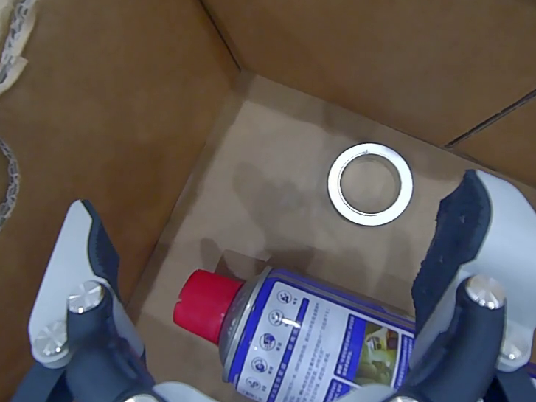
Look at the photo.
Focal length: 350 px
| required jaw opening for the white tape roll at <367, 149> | 52 mm. |
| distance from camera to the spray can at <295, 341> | 155 mm. |
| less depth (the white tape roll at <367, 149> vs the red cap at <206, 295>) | The red cap. |
